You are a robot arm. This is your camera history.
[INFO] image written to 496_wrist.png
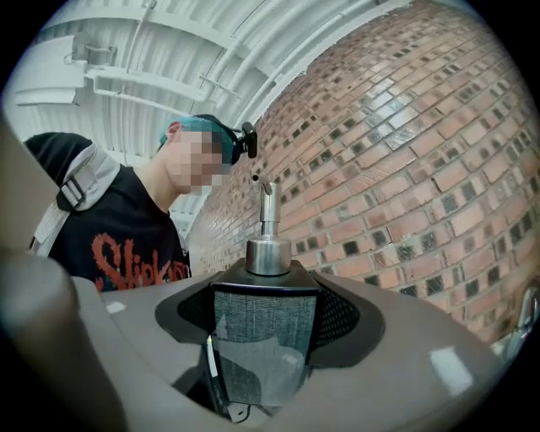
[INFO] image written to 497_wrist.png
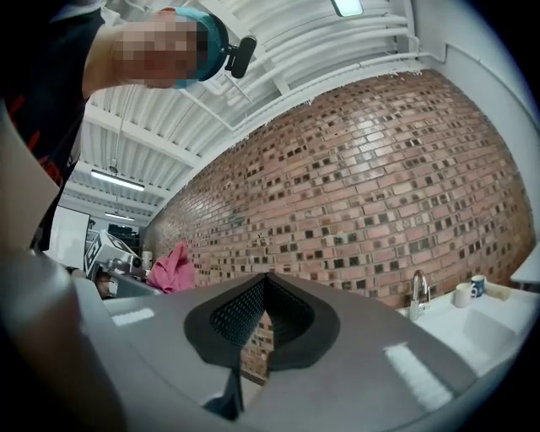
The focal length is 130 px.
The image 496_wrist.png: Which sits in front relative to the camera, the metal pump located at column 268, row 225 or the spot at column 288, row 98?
metal pump located at column 268, row 225

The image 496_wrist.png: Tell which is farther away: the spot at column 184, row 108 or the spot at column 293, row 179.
spot at column 184, row 108

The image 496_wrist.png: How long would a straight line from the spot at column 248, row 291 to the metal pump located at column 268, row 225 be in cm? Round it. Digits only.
5

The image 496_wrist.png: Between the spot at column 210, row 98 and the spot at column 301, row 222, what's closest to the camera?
spot at column 301, row 222

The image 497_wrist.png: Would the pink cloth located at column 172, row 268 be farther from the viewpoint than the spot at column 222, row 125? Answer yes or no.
no

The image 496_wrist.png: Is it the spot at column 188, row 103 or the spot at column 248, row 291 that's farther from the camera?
spot at column 188, row 103

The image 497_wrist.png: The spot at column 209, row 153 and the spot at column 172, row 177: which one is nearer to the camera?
spot at column 209, row 153

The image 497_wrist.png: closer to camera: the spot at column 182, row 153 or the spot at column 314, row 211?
spot at column 314, row 211

